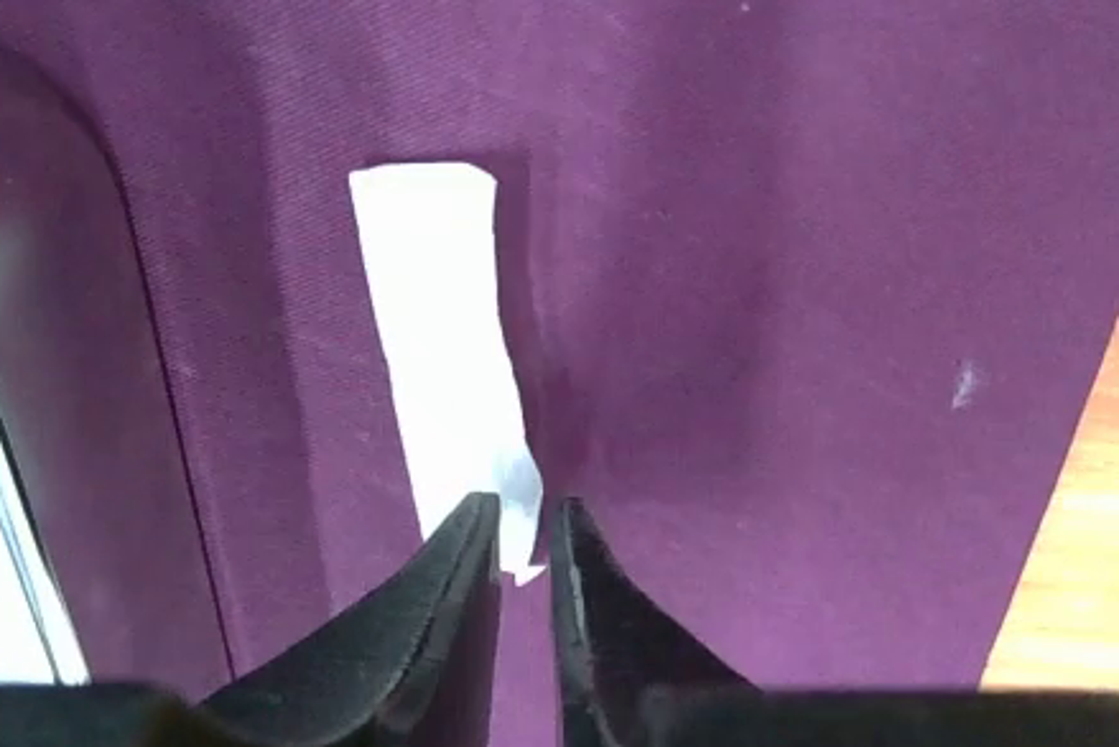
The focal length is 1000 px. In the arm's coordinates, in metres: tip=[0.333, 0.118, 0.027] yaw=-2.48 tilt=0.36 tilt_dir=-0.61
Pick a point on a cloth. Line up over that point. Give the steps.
Cloth: pixel (819, 72)
Going straight down, the gripper lands at: (528, 498)
Gap right in the picture ≈ 0.036 m
Gap up in the picture ≈ 0.066 m
Picture right, in the arm's axes = (cos(yaw), sin(yaw)) = (cos(-2.48), sin(-2.48)) = (-0.789, -0.614)
Picture up, in the arm's axes = (-sin(yaw), cos(yaw)) = (0.614, -0.789)
Move = gap right · picture right + gap up · picture up = 0.036 · (-0.789, -0.614) + 0.066 · (0.614, -0.789) = (0.012, -0.074) m
Target = tip + move = (0.333, 0.118) + (0.012, -0.074) = (0.345, 0.044) m
Length of the move = √(0.012² + (-0.074)²) = 0.075 m
Lined up before moving (within 0.02 m)? 0.075 ≥ 0.02, so no
